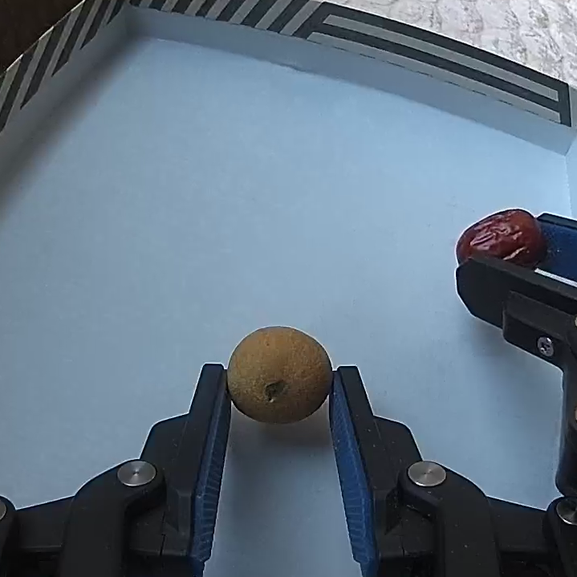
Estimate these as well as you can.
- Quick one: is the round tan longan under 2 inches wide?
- Yep
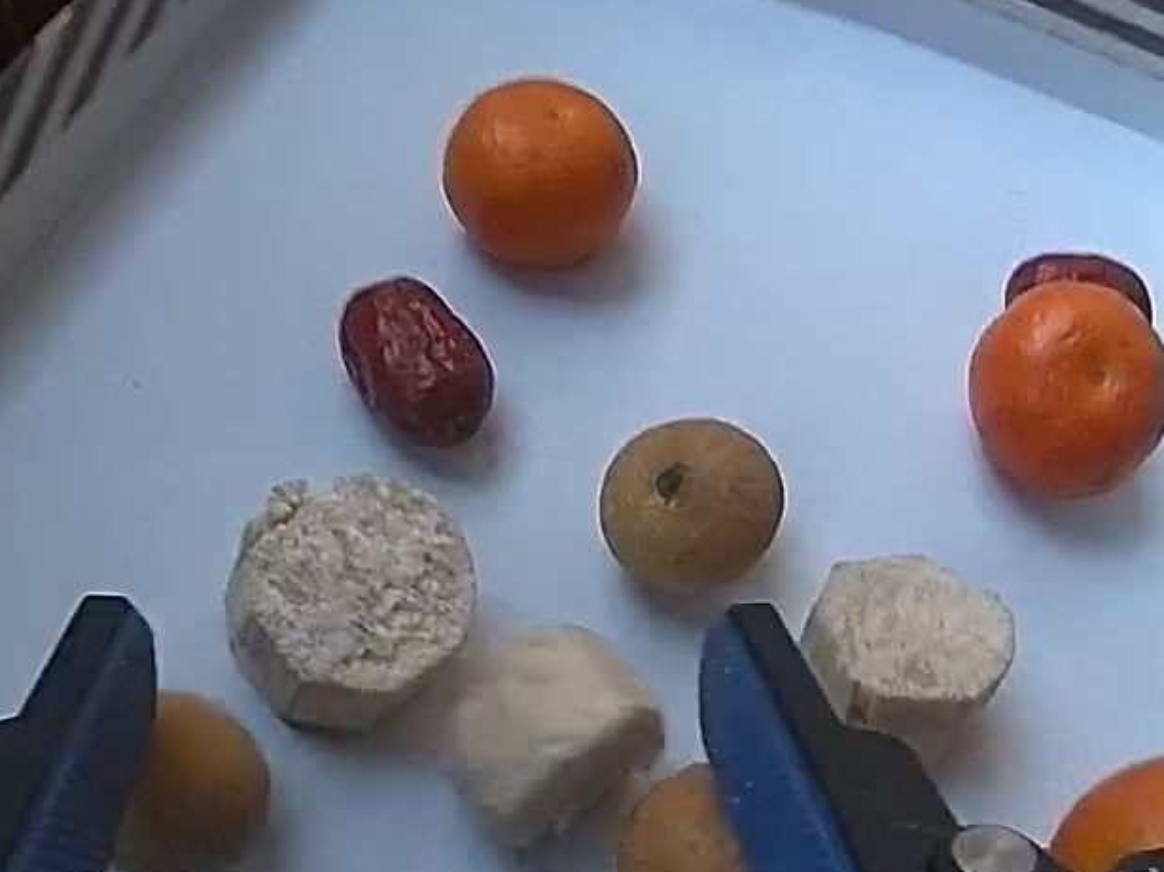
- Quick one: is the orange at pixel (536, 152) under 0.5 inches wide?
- Nope
